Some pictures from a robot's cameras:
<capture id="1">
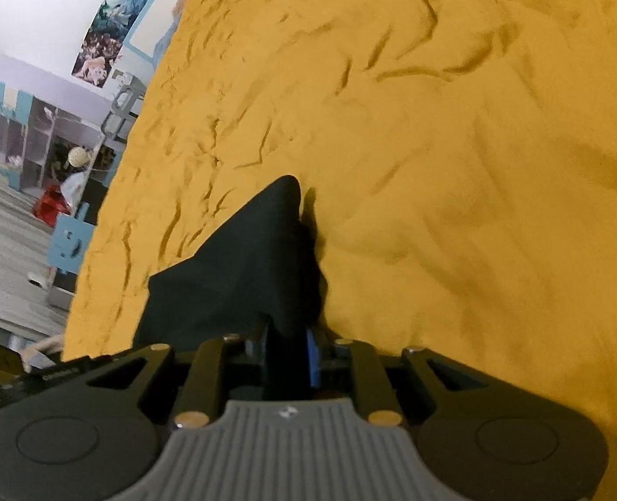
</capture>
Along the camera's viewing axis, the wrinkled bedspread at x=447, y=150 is 0.133 metres out.
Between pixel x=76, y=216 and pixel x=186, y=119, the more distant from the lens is pixel x=76, y=216.
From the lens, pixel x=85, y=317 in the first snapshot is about 0.762 metres away.
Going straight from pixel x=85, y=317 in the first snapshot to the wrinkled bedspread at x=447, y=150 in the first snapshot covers 0.958 metres.
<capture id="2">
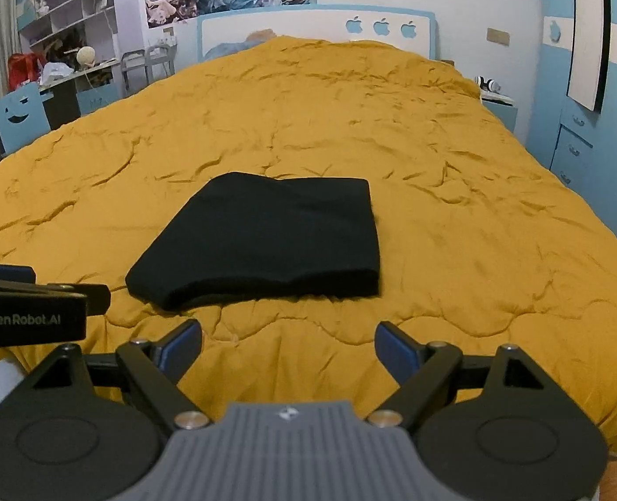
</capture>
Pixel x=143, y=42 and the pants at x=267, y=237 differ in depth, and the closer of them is the pants at x=267, y=237.
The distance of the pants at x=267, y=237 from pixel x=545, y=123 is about 2.070 metres.
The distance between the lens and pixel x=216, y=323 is 0.258 metres.
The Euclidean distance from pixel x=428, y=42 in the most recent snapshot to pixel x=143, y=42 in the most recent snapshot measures 1.888 metres.
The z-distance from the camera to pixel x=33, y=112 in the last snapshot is 1.346 metres.
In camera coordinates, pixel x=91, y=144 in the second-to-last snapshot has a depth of 1.794 metres.
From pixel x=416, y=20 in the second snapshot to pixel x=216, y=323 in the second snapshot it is 2.003 metres.
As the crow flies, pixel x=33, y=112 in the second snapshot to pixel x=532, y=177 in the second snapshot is 2.355 metres.
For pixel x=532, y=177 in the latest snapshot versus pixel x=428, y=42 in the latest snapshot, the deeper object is pixel x=428, y=42 in the latest snapshot.
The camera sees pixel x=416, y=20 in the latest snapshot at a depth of 1.503 metres.
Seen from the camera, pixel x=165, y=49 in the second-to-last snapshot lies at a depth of 1.165 metres.
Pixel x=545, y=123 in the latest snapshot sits 1.530 metres from the camera.
